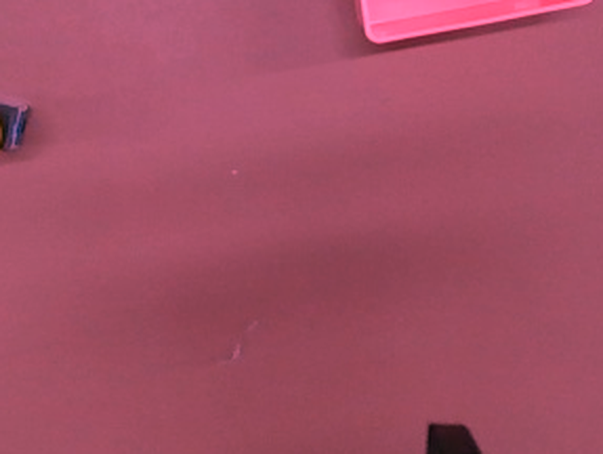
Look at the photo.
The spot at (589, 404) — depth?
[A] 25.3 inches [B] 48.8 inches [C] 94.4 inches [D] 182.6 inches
[A] 25.3 inches
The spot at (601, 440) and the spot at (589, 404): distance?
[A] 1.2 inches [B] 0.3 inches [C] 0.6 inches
[A] 1.2 inches
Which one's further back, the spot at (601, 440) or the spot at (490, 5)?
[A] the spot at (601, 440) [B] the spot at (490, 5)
[A] the spot at (601, 440)
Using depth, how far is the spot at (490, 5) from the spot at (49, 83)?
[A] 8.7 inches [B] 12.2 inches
[B] 12.2 inches
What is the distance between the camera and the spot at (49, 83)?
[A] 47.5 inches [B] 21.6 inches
[B] 21.6 inches
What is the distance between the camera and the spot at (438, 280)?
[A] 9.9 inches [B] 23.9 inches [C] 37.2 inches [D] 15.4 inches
[B] 23.9 inches
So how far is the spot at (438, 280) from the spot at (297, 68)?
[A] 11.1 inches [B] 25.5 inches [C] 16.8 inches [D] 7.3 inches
[D] 7.3 inches
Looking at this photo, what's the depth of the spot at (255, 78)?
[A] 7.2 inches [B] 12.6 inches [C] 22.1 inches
[C] 22.1 inches
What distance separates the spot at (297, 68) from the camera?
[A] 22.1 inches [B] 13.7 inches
[A] 22.1 inches
